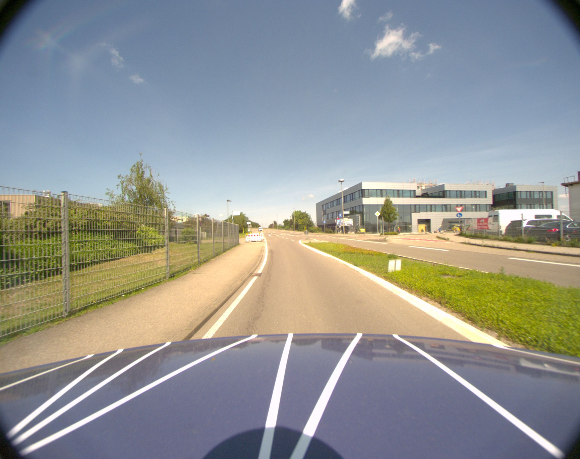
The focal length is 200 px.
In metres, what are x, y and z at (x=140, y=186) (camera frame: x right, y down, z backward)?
(-13.18, -3.98, -17.81)

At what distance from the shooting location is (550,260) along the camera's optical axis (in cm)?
872

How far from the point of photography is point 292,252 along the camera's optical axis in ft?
47.9

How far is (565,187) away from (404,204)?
35.3 metres

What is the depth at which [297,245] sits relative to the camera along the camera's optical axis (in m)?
21.0

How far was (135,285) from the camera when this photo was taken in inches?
225

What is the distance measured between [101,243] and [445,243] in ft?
75.4

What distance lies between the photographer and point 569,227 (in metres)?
10.8

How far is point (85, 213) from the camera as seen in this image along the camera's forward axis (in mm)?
7796

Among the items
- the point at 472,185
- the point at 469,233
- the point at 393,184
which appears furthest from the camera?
the point at 472,185

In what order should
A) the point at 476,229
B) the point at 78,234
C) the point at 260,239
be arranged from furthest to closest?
1. the point at 260,239
2. the point at 476,229
3. the point at 78,234

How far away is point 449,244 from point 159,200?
25.7 meters

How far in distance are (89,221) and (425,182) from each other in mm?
95250

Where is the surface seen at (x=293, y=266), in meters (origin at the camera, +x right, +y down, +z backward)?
(0.11, 1.61, -9.55)

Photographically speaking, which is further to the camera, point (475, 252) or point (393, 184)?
point (393, 184)

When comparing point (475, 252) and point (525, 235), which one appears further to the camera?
point (525, 235)

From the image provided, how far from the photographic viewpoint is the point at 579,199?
913 inches

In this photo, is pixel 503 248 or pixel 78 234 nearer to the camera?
pixel 78 234

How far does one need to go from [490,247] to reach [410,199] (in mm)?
52853

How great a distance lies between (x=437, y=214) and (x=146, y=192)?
7165 centimetres

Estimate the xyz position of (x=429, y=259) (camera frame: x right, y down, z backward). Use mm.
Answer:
(6834, 1351, -10092)

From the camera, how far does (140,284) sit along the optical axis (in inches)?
231

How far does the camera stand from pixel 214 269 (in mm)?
8317
